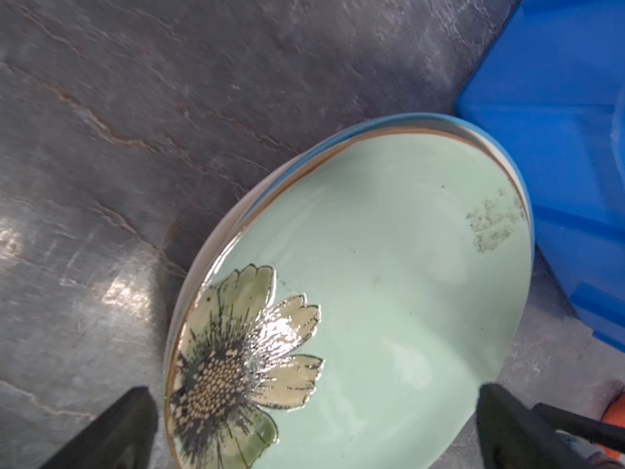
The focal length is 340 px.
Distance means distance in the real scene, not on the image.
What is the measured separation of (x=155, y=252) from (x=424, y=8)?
174 millimetres

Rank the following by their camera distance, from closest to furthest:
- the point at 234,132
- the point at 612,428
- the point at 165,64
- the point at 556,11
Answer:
the point at 165,64 < the point at 234,132 < the point at 556,11 < the point at 612,428

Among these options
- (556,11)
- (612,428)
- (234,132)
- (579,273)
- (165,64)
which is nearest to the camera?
(165,64)

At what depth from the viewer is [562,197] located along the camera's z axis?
202 mm

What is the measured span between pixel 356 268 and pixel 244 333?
5.8 cm

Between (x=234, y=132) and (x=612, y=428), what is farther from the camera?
(x=612, y=428)

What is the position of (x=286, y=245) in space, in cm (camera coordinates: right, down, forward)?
(-1.0, 0.4, 13.6)

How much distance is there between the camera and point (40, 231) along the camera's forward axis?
0.12 m

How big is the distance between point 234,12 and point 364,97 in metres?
0.07

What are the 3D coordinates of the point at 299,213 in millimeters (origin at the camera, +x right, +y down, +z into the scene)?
(-5, -8, 130)

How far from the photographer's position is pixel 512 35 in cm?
18.8

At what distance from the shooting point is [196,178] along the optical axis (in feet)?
0.47

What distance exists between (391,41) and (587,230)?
158 millimetres

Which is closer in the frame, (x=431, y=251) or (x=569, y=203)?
(x=431, y=251)

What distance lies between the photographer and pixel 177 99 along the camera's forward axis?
0.429ft

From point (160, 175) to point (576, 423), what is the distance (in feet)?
0.83

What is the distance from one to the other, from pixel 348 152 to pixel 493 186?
0.09 meters

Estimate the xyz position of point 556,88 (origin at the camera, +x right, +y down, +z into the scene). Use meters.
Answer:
(0.109, -0.061, 0.149)

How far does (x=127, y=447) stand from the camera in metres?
0.09

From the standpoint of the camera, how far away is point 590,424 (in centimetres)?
20.0

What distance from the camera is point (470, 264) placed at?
0.19 meters

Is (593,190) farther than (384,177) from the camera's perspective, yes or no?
Yes

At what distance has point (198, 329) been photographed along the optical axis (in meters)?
0.12
